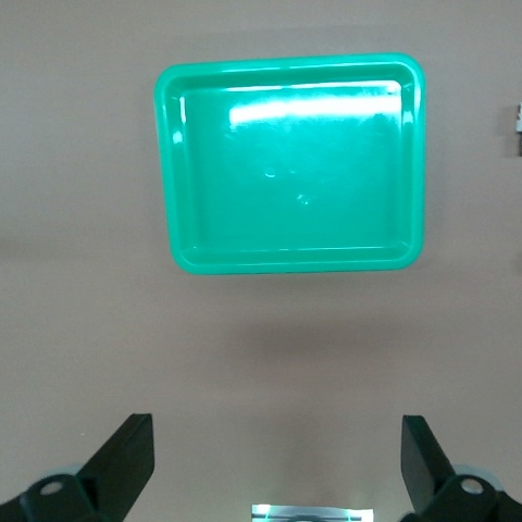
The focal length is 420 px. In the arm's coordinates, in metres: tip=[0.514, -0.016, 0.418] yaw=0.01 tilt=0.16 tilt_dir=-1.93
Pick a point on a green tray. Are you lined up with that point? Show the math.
Green tray: pixel (294, 162)
Spot straight below the gripper: (316, 237)
Gap right in the picture ≈ -0.028 m
Gap up in the picture ≈ 0.099 m
Picture right, in the arm's axes = (cos(yaw), sin(yaw)) = (cos(0.01), sin(0.01)) = (1.000, 0.010)
Picture up, in the arm's axes = (-sin(yaw), cos(yaw)) = (-0.010, 1.000)
Move = gap right × picture right + gap up × picture up = -0.028 × (1.000, 0.010) + 0.099 × (-0.010, 1.000) = (-0.029, 0.099) m
Goal = tip + move = (0.514, -0.016) + (-0.029, 0.099) = (0.485, 0.083) m
Distance to move = √((-0.029)² + 0.099²) = 0.103 m
Lined up (within 0.02 m)? 0.103 ≥ 0.02, so no
